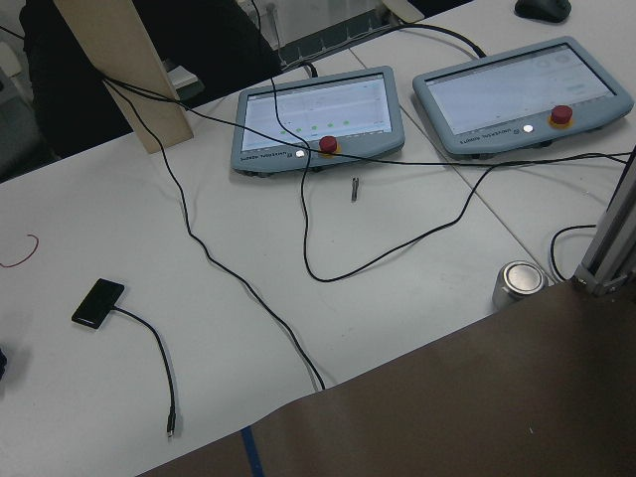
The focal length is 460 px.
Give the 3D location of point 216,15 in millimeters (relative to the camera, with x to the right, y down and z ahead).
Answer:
(-231, -511, 1046)

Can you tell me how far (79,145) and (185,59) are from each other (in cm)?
32.4

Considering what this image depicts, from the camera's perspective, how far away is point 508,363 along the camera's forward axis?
44.1 centimetres

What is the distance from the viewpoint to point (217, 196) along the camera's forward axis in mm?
791

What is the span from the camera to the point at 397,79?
892 millimetres

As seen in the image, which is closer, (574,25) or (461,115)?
(461,115)

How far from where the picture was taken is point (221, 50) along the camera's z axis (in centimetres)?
104.5

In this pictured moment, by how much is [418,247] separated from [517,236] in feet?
0.45

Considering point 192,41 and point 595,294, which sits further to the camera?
point 192,41

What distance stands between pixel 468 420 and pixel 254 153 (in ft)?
1.80

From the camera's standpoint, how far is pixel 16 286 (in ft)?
2.45

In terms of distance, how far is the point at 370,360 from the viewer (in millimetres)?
575

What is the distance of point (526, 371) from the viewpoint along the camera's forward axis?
17.08 inches

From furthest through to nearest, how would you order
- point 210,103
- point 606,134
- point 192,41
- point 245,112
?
point 192,41
point 210,103
point 245,112
point 606,134

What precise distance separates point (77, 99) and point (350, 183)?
0.61m

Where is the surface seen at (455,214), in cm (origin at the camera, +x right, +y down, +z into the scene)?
(20.4, -3.9, 68.6)

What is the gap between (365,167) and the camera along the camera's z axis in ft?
2.54

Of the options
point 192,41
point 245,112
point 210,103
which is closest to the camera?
point 245,112

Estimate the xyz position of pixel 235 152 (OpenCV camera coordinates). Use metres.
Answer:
(-0.145, -0.153, 0.805)

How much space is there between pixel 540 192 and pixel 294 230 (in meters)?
0.37

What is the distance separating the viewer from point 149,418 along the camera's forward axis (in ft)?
1.90

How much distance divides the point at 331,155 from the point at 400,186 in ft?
0.41

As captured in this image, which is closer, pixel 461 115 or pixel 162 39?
pixel 461 115
